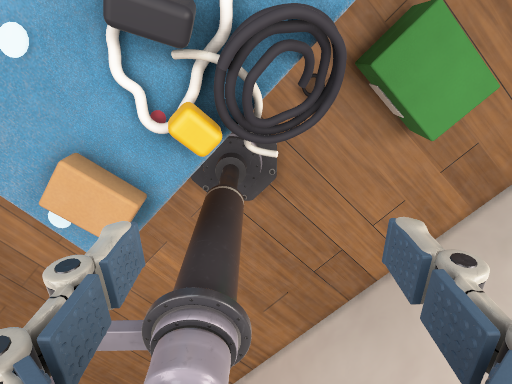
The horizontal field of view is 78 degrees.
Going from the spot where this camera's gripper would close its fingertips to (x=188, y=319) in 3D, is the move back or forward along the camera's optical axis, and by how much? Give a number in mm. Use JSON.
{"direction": "forward", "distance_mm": 299}

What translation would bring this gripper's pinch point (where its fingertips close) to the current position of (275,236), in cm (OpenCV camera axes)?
(8.8, 18.6, 132.5)

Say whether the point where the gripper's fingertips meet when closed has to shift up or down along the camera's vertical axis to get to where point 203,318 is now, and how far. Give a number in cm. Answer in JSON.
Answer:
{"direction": "down", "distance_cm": 15.6}

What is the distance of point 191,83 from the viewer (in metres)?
0.439

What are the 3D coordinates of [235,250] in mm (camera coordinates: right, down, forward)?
(-42, 121, 649)

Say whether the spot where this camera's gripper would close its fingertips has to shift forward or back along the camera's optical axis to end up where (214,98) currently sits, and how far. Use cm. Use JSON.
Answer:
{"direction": "forward", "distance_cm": 29.0}

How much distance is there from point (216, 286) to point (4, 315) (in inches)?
69.97

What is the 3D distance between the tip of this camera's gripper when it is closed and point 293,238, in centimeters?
135.5

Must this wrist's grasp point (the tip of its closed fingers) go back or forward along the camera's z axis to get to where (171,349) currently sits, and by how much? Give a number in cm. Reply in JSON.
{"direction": "forward", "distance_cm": 26.9}

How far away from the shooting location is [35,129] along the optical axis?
1.586ft

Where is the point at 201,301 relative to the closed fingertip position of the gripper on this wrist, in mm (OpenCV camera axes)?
(-82, 137, 316)

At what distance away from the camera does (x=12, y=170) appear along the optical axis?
0.511 meters

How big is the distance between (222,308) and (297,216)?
99.1cm

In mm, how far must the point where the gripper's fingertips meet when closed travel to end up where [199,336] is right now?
343

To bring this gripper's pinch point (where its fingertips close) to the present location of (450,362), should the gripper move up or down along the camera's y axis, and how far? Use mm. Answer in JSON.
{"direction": "down", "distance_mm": 29}

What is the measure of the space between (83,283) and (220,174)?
1.066 metres

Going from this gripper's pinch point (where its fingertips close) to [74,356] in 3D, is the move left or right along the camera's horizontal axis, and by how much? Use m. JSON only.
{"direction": "left", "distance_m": 0.055}

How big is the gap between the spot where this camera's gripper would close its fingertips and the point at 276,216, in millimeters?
1288

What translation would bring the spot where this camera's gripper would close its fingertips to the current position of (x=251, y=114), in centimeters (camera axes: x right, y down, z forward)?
(-0.9, -13.2, 30.8)

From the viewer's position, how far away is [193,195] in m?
1.377
